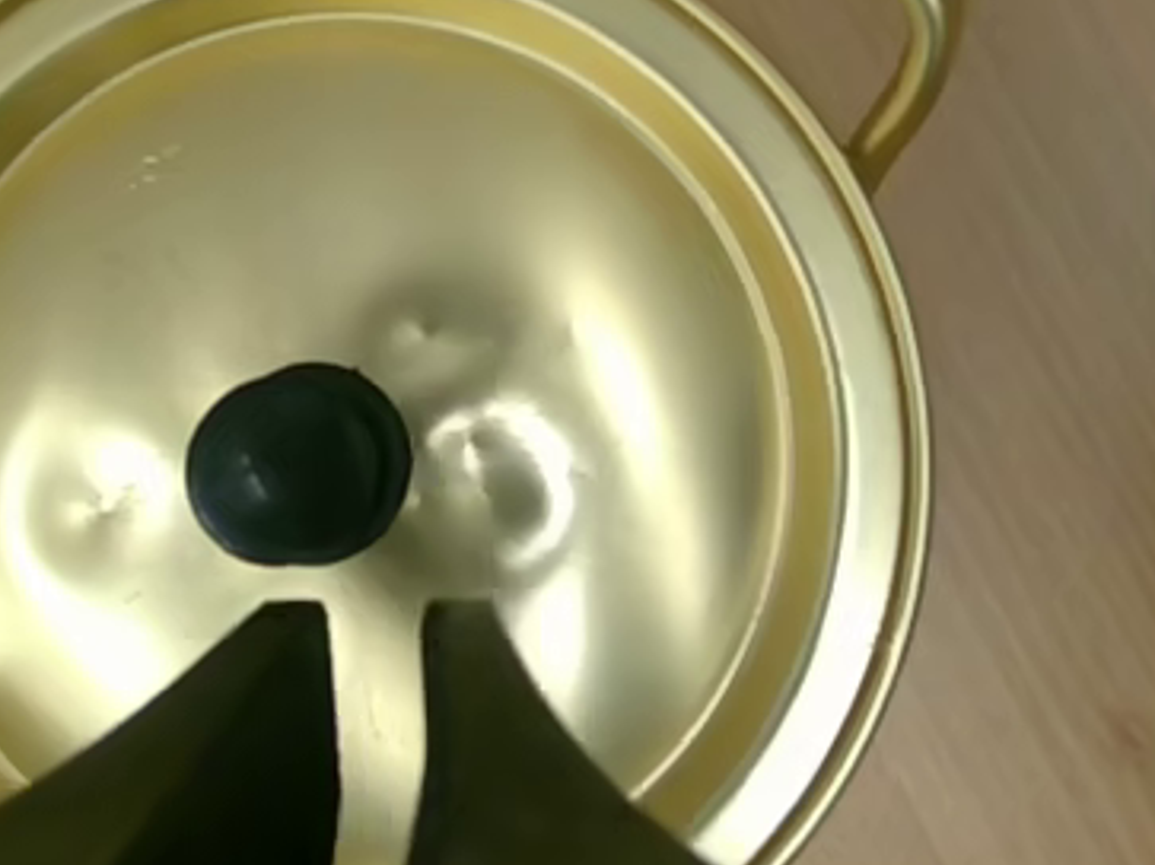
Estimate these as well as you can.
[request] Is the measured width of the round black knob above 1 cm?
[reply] Yep
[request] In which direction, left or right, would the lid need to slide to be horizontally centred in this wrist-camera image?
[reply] Right
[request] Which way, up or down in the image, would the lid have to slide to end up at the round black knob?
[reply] Down
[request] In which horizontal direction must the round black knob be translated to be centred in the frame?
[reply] Right
